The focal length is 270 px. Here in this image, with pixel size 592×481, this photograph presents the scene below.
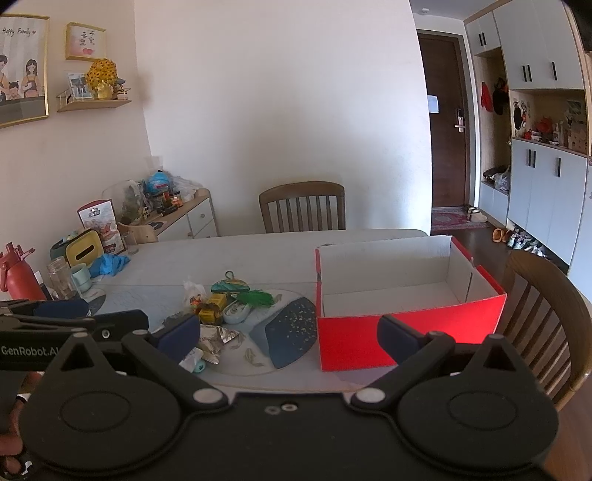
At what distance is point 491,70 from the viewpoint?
6.202 ft

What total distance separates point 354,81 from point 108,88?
4.044 feet

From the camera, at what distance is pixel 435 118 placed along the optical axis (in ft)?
8.122

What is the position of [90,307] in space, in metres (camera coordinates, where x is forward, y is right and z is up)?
(0.621, -0.563, -0.155)

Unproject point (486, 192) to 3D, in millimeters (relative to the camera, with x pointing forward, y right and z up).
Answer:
(2412, 2153, 662)

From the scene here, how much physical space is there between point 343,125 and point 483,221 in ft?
7.072

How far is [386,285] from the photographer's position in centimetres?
53.6

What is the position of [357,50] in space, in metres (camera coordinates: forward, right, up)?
(1.110, 0.349, 1.041)

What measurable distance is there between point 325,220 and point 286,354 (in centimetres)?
112.9

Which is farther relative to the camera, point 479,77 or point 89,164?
point 479,77

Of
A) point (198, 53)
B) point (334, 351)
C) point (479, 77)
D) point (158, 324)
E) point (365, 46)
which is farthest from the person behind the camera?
point (479, 77)

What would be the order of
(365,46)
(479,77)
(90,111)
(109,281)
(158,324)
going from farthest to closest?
1. (479,77)
2. (365,46)
3. (90,111)
4. (109,281)
5. (158,324)

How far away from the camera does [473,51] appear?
1.833 metres

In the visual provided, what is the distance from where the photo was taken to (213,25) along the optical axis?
1109 millimetres

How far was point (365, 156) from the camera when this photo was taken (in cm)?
137.0

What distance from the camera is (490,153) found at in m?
2.345

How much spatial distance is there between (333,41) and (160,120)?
42.67 inches

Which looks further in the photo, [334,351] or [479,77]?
[479,77]

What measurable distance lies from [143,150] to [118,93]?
439 mm

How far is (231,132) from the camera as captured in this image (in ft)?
4.584

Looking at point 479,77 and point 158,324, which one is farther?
point 479,77

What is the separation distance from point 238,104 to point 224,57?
11.83 inches

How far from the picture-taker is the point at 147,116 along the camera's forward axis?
138.4 cm
